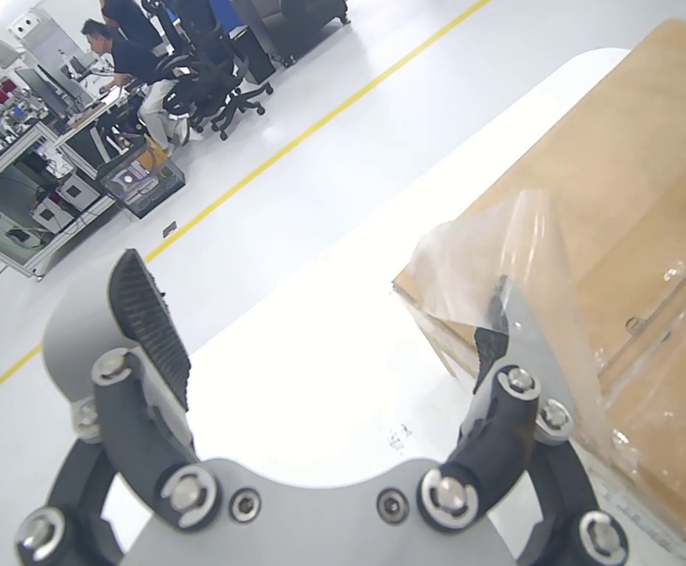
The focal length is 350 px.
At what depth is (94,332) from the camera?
80 millimetres

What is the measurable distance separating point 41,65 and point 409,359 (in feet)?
11.88

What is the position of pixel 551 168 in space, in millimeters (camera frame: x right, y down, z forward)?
(136, -74, 225)

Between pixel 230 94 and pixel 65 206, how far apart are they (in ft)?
5.47

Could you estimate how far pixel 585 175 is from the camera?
0.693 feet

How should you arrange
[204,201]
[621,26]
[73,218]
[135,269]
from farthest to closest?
[73,218] > [204,201] > [621,26] > [135,269]

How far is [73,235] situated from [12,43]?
393.9cm

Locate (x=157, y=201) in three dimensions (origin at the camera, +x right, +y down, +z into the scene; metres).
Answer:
(-1.428, -0.622, 2.555)

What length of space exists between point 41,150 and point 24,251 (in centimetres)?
99.4

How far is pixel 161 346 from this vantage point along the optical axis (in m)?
0.10

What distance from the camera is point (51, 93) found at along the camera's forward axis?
7.655 feet

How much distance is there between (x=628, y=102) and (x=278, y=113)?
270.8cm

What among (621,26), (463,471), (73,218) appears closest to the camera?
(463,471)

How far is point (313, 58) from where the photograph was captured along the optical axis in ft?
9.67

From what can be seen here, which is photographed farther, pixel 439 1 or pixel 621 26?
pixel 439 1

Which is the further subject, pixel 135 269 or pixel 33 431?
pixel 33 431

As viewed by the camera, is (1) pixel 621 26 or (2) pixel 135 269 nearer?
(2) pixel 135 269

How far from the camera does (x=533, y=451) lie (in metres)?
0.09

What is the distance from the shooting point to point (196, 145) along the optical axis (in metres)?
3.00

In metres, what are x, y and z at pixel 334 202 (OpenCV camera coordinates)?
(-0.037, -0.378, 1.625)

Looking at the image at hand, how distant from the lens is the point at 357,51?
261.0 centimetres

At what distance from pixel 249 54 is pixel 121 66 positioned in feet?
3.71

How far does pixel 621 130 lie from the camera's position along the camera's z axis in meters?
0.21
